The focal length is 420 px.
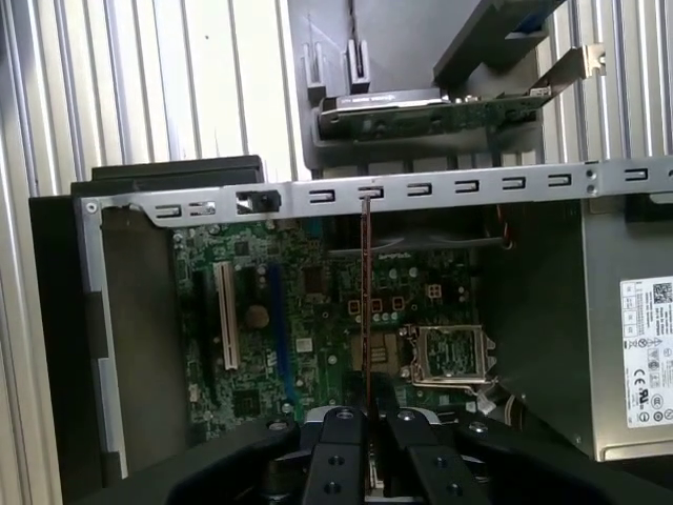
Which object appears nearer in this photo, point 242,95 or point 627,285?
point 627,285

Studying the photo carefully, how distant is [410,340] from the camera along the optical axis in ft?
1.14

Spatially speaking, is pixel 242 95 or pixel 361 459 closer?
pixel 361 459

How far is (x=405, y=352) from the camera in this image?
351 mm

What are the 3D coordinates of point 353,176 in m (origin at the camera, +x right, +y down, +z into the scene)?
(0.014, -0.069, 0.355)

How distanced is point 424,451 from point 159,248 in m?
0.28

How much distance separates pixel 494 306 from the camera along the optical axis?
1.067 feet

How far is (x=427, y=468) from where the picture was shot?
0.285 ft

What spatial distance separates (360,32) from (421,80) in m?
0.07

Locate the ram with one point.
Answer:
[365,283]

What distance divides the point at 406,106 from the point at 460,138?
3.87 inches

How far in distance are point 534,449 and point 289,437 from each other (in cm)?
5.9

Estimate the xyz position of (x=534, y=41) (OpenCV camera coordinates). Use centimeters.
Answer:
(15.5, -16.9, 32.2)

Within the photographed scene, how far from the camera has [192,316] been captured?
1.120 feet

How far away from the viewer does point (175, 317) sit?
12.97 inches

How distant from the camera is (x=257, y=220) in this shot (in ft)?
0.61

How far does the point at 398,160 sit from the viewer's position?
14.07 inches

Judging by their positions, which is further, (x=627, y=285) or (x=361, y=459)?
(x=627, y=285)
